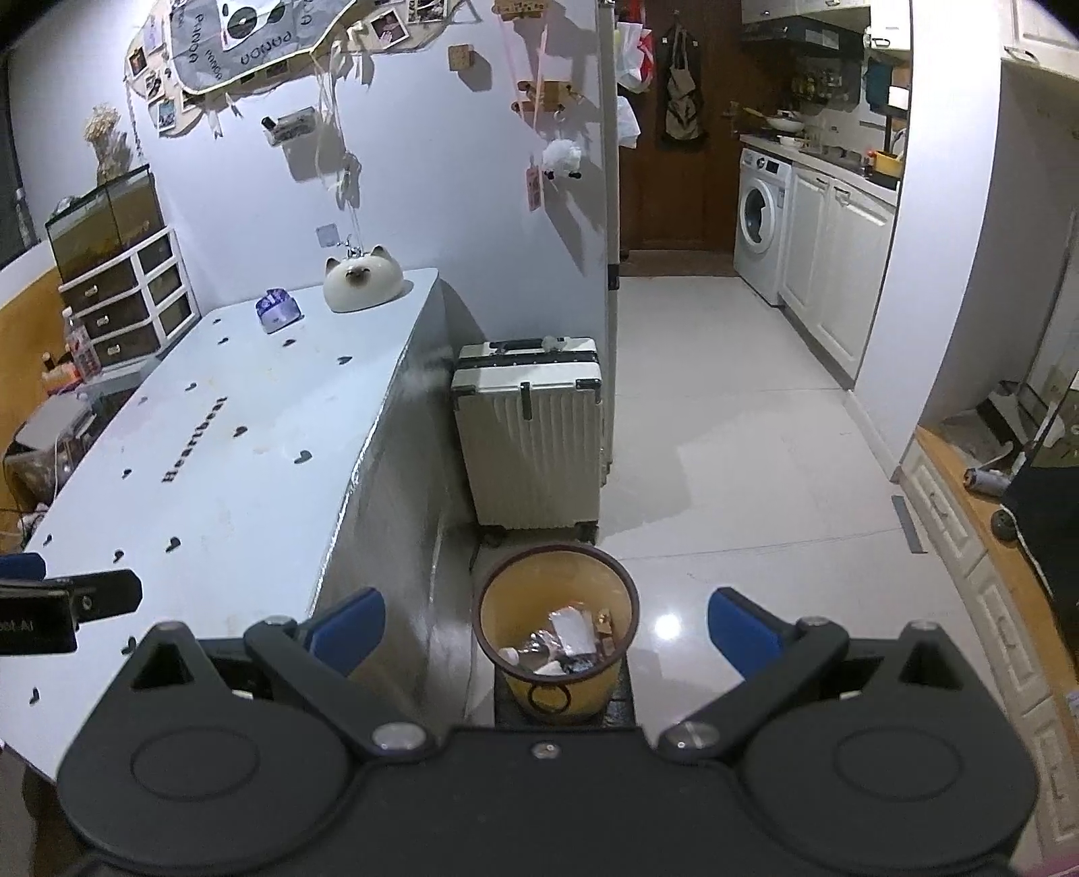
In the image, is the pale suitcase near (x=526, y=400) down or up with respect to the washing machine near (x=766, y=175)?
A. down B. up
A
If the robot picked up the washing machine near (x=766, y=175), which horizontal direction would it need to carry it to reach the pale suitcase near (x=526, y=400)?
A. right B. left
B
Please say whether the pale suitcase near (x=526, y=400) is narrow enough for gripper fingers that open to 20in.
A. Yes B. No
A
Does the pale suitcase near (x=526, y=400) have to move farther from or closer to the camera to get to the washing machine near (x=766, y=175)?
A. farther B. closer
A
